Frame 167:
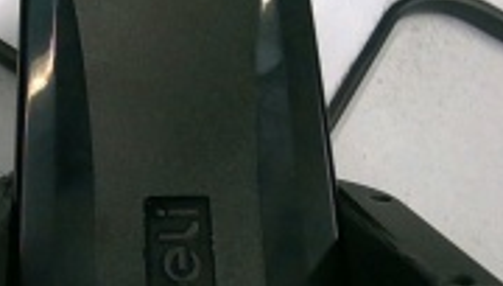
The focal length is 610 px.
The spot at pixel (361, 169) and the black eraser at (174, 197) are 7.6 centimetres apart.
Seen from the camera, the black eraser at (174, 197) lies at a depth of 8.1 centimetres.
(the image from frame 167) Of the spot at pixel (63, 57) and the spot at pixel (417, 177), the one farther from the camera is the spot at pixel (417, 177).
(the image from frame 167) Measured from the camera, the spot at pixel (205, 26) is 9.2 centimetres away.
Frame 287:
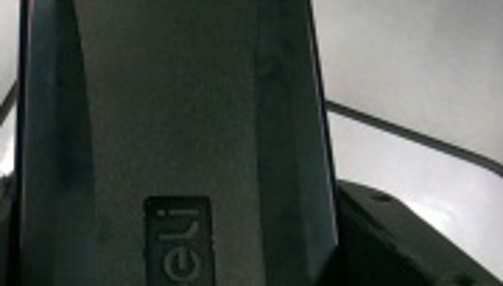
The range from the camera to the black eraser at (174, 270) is 7.8 centimetres.
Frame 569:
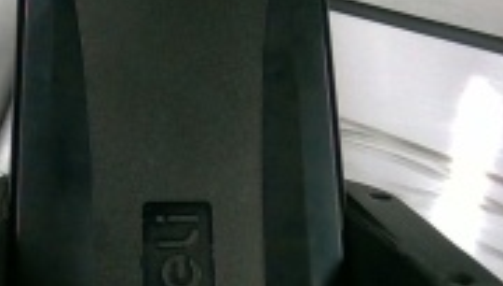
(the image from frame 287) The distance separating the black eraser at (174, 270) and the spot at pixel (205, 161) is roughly 1.6 centimetres.
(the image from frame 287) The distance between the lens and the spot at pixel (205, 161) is 8.4 centimetres.
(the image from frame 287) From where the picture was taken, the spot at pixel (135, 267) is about 7.7 centimetres away.
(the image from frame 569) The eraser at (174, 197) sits 8.1 centimetres from the camera.
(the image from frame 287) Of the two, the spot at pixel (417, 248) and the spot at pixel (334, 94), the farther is the spot at pixel (334, 94).
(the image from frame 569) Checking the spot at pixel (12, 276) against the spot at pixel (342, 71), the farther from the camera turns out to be the spot at pixel (342, 71).
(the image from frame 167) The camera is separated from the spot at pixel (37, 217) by 7.7 centimetres.
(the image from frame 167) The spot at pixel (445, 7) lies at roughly 17.4 centimetres from the camera.
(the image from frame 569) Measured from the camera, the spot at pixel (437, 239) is 7.9 centimetres away.
